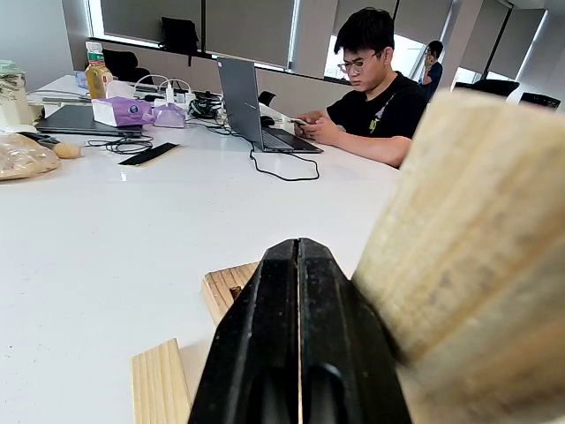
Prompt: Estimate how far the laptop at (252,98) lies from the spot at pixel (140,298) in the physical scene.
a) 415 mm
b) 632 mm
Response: b

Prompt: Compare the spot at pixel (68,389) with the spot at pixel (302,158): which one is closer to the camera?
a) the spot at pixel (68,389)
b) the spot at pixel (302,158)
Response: a

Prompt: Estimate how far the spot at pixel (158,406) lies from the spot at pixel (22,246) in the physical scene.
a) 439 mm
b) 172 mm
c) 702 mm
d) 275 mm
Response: d

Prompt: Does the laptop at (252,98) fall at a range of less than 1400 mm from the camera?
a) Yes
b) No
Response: a

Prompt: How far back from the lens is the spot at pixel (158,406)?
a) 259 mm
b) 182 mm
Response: b

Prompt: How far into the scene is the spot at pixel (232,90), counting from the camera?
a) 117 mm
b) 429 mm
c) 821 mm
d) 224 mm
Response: c

